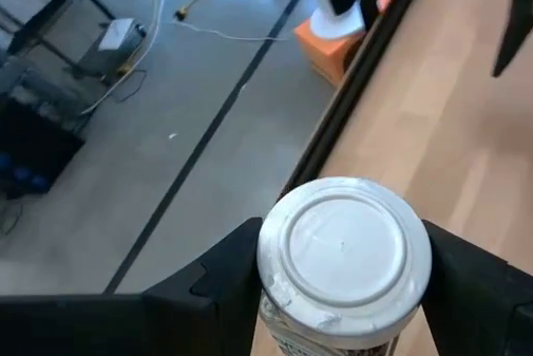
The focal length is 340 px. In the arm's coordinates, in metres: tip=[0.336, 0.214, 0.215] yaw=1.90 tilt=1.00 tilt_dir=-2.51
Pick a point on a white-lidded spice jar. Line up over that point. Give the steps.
White-lidded spice jar: pixel (344, 259)
Where the gripper would land: (328, 235)
Error right in the image ≈ 0.010 m
Error up in the image ≈ -0.014 m
Image right, in the arm's axes = (cos(yaw), sin(yaw)) = (cos(1.90), sin(1.90)) = (-0.323, 0.946)
Image up, in the arm's axes = (-sin(yaw), cos(yaw)) = (-0.946, -0.323)
Move = error right × image right + error up × image up = 0.010 × (-0.323, 0.946) + (-0.014) × (-0.946, -0.323) = (0.010, 0.014) m
Goal = tip + move = (0.336, 0.214) + (0.010, 0.014) = (0.346, 0.228) m
Length of the move = √(0.010² + 0.014²) = 0.017 m
Lined up before moving (within 0.02 m)? 0.017 < 0.02, so yes
